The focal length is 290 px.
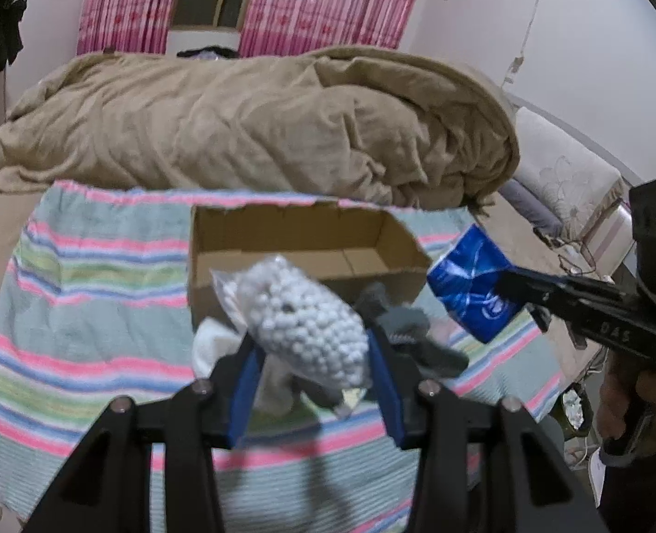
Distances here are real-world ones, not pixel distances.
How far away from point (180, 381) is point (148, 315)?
0.086m

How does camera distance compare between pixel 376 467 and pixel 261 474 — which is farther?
pixel 376 467

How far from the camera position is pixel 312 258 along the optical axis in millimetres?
367

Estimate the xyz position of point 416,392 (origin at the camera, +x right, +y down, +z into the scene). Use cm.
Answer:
(2.6, 3.6, 7.4)

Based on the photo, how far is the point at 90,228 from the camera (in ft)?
0.879

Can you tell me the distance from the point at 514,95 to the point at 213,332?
7.266 ft

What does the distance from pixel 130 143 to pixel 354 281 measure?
41.6cm

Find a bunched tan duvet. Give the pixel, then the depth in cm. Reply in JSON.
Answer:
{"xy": [246, 122], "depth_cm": 40.6}

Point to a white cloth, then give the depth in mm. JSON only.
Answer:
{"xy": [214, 344], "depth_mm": 204}

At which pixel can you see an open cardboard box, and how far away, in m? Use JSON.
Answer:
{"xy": [270, 242], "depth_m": 0.345}

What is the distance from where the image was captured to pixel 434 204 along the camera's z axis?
610mm

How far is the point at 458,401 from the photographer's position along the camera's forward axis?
6.9 centimetres

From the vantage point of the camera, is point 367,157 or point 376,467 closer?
point 376,467

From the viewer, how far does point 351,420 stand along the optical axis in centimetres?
22.0

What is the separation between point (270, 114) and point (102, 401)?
0.452 meters

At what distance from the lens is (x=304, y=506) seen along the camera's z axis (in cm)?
15.6

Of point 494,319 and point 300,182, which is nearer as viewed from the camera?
point 494,319

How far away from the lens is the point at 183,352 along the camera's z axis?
0.221 metres

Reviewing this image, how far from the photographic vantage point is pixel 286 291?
109 mm

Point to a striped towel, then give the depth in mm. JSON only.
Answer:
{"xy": [85, 325], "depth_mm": 198}

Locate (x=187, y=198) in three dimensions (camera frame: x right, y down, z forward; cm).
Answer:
(-19.8, -9.6, 35.9)
